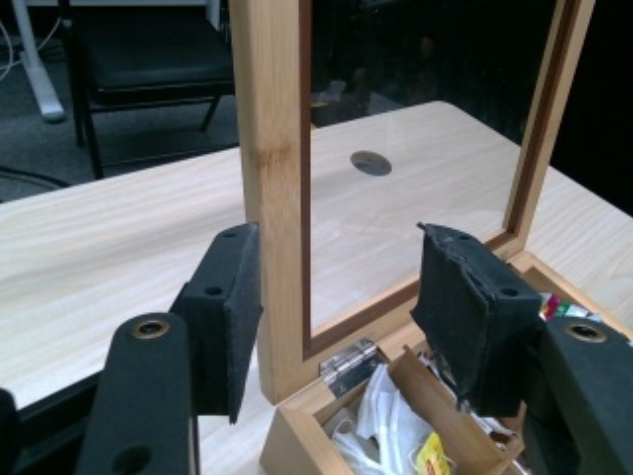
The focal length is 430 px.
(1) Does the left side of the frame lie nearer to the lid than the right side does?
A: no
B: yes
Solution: A: no
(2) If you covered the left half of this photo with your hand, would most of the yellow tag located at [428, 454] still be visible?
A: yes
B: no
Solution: A: yes
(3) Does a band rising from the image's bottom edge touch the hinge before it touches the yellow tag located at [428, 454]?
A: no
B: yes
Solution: A: no
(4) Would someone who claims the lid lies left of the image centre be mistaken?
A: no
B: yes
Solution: B: yes
